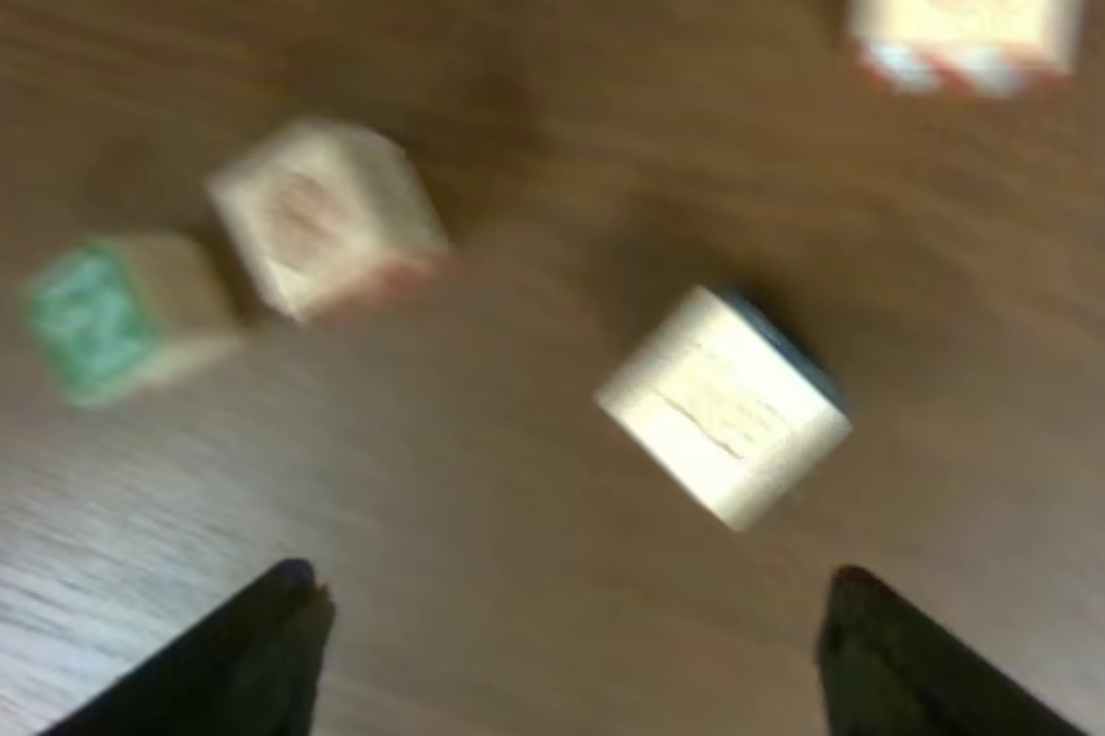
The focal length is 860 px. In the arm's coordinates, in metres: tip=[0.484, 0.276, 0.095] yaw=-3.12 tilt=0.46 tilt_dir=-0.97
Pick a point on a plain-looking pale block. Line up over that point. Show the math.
Plain-looking pale block: pixel (718, 397)
Spot straight below the gripper: (663, 459)
Gap right in the image: about 0.010 m
Gap up in the image: about 0.013 m
Image right, in the arm's axes = (cos(yaw), sin(yaw)) = (cos(-3.12), sin(-3.12)) = (-1.000, -0.022)
Image up, in the arm's axes = (-sin(yaw), cos(yaw)) = (0.022, -1.000)
Move = gap right * image right + gap up * image up = 0.010 * (-1.000, -0.022) + 0.013 * (0.022, -1.000) = (-0.010, -0.013) m
Target = tip + move = (0.484, 0.276) + (-0.010, -0.013) = (0.474, 0.263) m
Distance to move = sqrt((-0.010)^2 + (-0.013)^2) = 0.016 m
Already lined up (within 0.02 m)? 0.016 < 0.02, so yes
